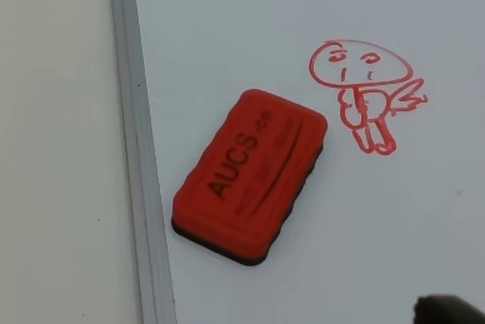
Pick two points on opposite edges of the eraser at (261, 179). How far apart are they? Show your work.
Real span ≈ 5.8 cm
Edge pixels: (205, 150), (296, 197)
Span in pixels = √((296 - 205)² + (197 - 150)²) = 102 px
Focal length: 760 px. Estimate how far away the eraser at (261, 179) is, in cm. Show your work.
Distance from the camera = focal length · real span / span in pixels = 760 · 5.8 / 102 = 43.2 cm
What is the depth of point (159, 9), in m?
0.553
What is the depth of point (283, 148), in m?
0.444
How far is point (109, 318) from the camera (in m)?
0.396
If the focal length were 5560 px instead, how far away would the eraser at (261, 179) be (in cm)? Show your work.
Distance from the camera = focal length · real span / span in pixels = 5560 · 5.8 / 102 = 316.2 cm
